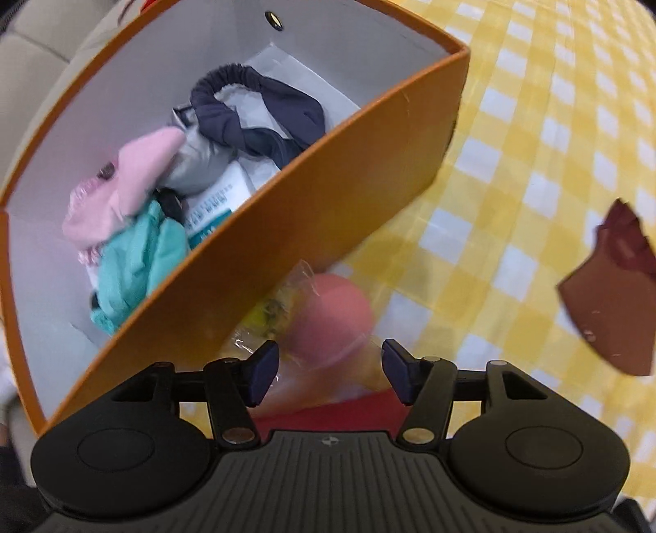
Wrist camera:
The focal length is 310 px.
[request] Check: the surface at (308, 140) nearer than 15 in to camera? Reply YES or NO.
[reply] YES.
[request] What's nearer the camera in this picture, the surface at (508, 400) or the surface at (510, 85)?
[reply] The surface at (508, 400).
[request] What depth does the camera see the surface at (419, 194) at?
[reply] Roughly 7.4 in.
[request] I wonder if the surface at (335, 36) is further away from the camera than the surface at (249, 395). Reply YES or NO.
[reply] YES.
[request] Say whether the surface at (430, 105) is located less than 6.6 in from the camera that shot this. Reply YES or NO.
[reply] YES.
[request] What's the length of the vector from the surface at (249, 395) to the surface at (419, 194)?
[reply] Roughly 6.1 in.
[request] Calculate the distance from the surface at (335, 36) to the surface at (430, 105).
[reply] Roughly 3.9 in.
